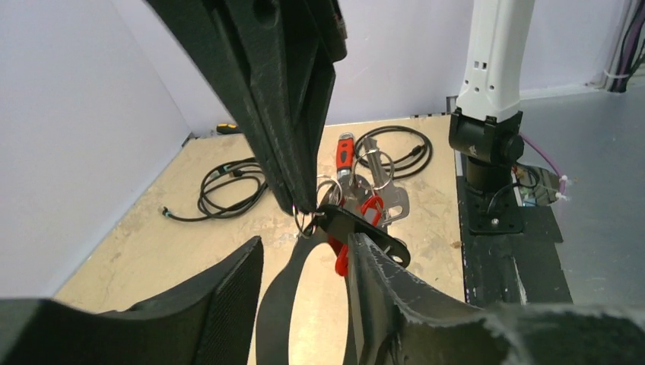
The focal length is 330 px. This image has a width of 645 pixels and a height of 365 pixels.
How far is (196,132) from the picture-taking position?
39.41 inches

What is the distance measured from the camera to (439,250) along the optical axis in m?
0.47

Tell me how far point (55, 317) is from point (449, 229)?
50.6cm

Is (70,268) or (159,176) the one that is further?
(159,176)

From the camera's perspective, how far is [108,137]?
74.1 centimetres

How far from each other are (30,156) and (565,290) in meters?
0.88

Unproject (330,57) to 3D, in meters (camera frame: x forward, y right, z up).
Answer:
(0.163, 0.001, 0.064)

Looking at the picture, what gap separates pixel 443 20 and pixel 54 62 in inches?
30.48

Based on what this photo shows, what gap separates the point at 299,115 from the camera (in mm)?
140

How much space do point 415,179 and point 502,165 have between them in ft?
0.54

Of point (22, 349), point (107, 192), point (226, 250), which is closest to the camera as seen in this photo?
point (22, 349)

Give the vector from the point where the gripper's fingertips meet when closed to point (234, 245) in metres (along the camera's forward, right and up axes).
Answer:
(0.430, -0.156, -0.082)

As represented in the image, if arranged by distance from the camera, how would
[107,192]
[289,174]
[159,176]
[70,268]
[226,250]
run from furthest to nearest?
[159,176], [107,192], [70,268], [226,250], [289,174]

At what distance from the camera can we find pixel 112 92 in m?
0.76

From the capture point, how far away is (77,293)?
0.59 meters

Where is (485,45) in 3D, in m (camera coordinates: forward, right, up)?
(0.365, 0.178, 0.158)

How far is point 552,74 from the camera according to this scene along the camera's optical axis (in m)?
0.66

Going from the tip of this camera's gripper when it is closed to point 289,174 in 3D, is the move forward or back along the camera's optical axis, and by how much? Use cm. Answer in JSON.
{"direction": "back", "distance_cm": 1.8}

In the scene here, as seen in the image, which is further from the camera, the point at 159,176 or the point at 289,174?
the point at 159,176

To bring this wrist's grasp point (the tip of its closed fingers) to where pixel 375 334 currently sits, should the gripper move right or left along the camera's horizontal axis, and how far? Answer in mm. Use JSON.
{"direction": "right", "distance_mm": 20}

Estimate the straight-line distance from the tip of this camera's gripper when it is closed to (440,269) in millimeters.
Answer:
350

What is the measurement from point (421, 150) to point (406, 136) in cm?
6.6

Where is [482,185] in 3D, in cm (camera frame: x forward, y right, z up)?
(48.5, 23.1, -0.1)

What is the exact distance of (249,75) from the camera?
0.12m

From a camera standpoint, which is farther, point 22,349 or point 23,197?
point 23,197

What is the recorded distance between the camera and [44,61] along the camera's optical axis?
0.62m

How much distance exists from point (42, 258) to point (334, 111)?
68.3cm
